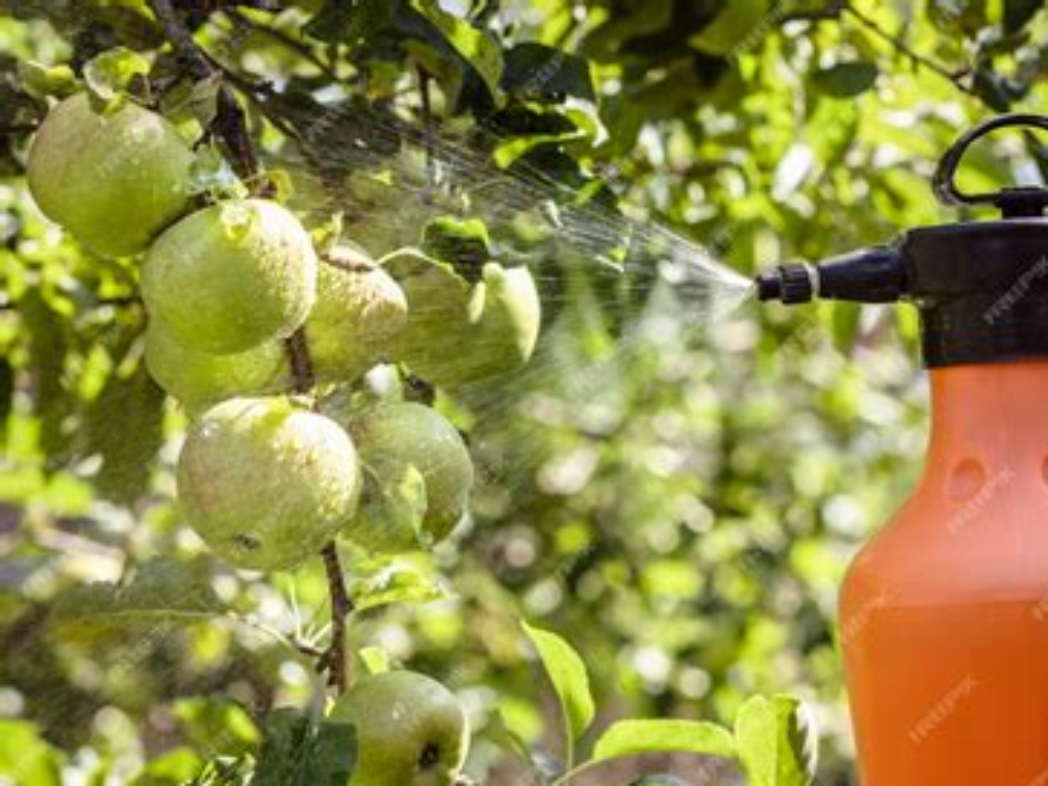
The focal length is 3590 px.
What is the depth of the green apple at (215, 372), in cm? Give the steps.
Edge pixels: (144, 361), (291, 379)
Physical span: about 4.9 cm
Span in pixels = sqrt((291 - 144)^2 + (379 - 361)^2) = 148 px
Distance = focal length * physical span / span in pixels = 3590 * 4.9 / 148 = 118.9 cm
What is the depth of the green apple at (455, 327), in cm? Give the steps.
Edge pixels: (397, 342), (537, 342)
Physical span: about 4.9 cm
Span in pixels = 537 - 397 = 140 px
Distance = focal length * physical span / span in pixels = 3590 * 4.9 / 140 = 125.7 cm
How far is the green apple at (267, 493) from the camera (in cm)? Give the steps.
Edge pixels: (175, 483), (360, 483)
Physical span: about 5.8 cm
Span in pixels = 360 - 175 = 185 px
Distance = focal length * physical span / span in pixels = 3590 * 5.8 / 185 = 112.6 cm
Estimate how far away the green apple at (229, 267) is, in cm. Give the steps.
Edge pixels: (140, 276), (318, 276)
Physical span: about 5.6 cm
Span in pixels = 318 - 140 = 178 px
Distance = focal length * physical span / span in pixels = 3590 * 5.6 / 178 = 112.9 cm
